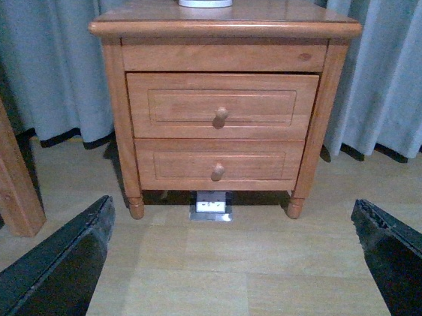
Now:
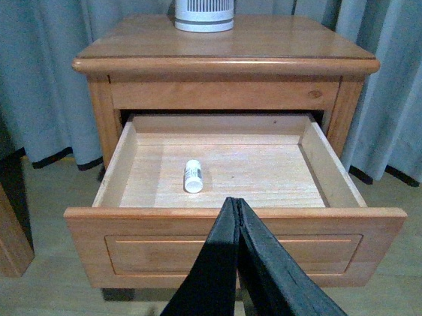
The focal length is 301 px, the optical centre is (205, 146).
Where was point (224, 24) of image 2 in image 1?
[223, 1]
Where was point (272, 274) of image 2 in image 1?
on the gripper
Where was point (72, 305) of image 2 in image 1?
hidden
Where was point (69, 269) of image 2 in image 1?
hidden
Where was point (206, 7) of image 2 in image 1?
out of view
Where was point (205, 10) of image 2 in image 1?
out of view
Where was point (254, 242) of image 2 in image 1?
on the gripper
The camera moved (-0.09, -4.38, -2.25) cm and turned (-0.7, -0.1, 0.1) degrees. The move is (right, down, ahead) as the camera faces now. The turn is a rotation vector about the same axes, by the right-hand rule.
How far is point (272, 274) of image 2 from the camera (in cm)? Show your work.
In image 1: it moves with the camera, so can't triangulate
Estimated depth: about 6.7 cm
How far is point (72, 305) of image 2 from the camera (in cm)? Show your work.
In image 1: hidden, so can't triangulate
Estimated depth: about 62.2 cm
